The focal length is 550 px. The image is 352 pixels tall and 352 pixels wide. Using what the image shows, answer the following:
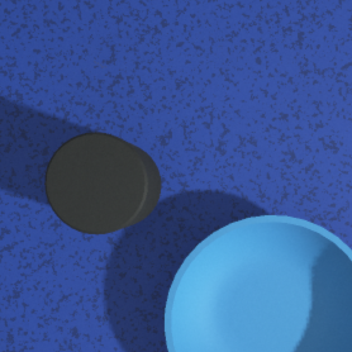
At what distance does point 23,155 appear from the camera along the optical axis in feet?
0.90

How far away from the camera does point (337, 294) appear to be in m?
0.25

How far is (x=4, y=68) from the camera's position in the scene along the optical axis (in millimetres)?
275

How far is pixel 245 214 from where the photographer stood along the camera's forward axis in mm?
262
